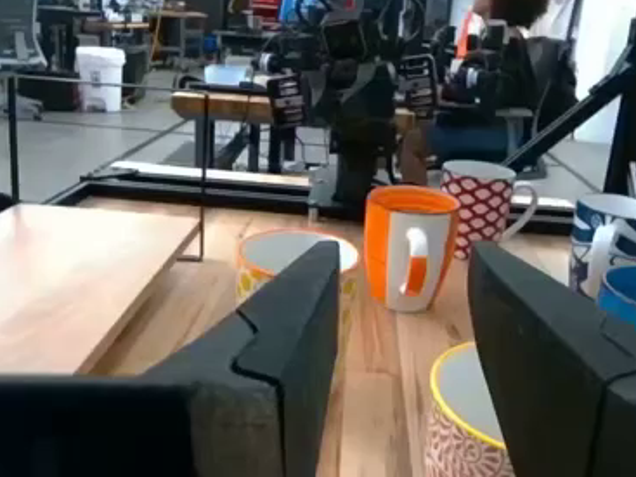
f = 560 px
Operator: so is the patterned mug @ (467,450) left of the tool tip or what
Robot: nope
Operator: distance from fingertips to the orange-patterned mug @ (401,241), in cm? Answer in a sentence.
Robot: The orange-patterned mug @ (401,241) lies roughly 39.0 cm from the fingertips.
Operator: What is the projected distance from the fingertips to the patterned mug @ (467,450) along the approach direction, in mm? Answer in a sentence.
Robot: Measured along the approach axis, the fingertips are short of the patterned mug @ (467,450) by 79 mm.
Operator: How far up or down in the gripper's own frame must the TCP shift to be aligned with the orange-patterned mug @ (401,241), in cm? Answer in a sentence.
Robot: For the arm to point straight at the orange-patterned mug @ (401,241), its up/down shift in the gripper's own frame is 17.3 cm down.
